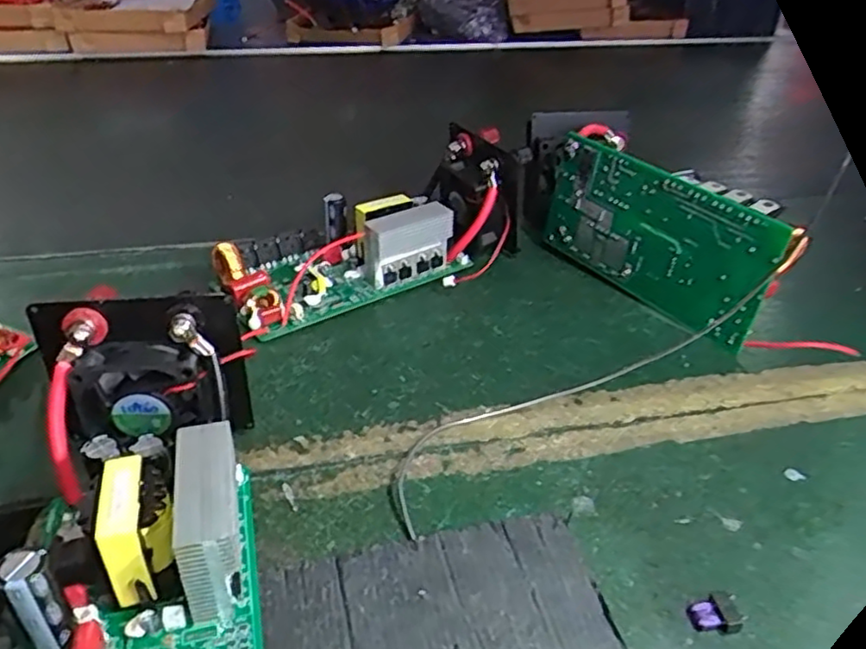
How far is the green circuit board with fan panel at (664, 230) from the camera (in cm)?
52.6
